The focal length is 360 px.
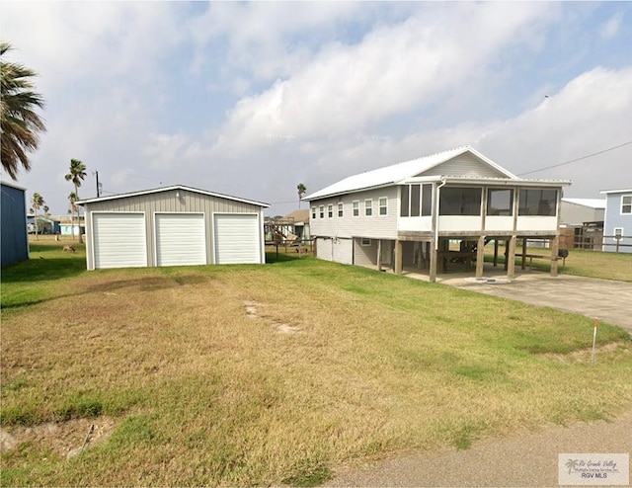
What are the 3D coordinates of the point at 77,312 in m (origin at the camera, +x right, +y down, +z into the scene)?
(-5.23, 1.50, 7.88)

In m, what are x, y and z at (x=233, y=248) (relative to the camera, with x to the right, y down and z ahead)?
(-4.33, 0.23, 18.88)

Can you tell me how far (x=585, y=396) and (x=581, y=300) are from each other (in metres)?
7.37

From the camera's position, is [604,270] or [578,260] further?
[578,260]

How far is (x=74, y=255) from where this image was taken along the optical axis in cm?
2380

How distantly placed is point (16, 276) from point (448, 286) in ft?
52.0

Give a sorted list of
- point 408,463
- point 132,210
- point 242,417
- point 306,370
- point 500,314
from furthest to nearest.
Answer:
point 132,210 > point 500,314 > point 306,370 > point 242,417 > point 408,463

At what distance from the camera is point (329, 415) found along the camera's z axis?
12.2ft

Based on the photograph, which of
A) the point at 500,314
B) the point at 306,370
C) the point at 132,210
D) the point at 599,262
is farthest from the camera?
the point at 599,262

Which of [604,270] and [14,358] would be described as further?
[604,270]

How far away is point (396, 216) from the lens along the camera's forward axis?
16094 millimetres

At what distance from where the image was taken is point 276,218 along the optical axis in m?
63.5

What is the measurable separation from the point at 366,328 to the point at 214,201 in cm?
1344

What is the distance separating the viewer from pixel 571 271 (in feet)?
55.4

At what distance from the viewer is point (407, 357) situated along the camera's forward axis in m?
5.41

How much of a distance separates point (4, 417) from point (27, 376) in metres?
1.06

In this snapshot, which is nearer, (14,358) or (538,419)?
(538,419)

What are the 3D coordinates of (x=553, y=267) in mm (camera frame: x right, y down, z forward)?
(9953, 973, 15062)

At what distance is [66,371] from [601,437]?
610cm

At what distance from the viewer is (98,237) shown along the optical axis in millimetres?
16734

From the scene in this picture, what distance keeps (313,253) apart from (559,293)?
1721 centimetres

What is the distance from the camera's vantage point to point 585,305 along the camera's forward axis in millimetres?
9539

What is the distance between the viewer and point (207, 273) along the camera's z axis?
15312 millimetres
